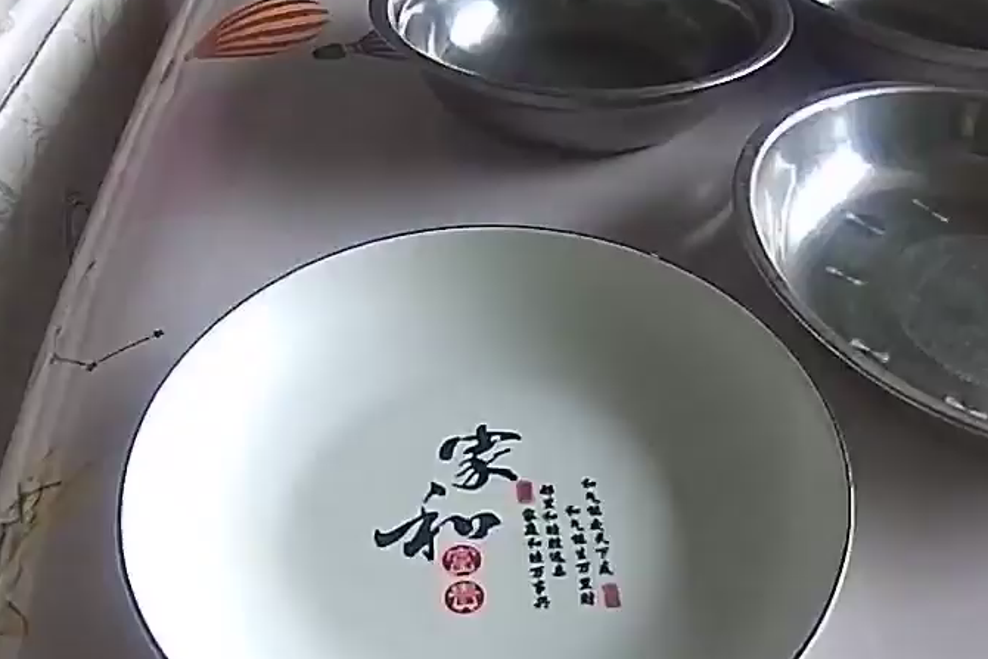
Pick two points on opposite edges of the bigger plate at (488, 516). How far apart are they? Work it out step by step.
Actual size ≈ 18.4 cm
Edges: (121, 515), (851, 515)
Size in the image = 851 − 121 = 730 px
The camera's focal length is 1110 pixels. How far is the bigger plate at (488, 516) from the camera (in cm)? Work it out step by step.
Distance = focal length × actual size / size in the image = 1110 × 18.4 / 730 = 28.0 cm
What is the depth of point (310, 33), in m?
0.484
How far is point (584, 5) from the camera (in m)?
0.458
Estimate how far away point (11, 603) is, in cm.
27.9
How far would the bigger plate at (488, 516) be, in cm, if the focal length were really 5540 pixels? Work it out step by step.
Distance = focal length × actual size / size in the image = 5540 × 18.4 / 730 = 139.6 cm
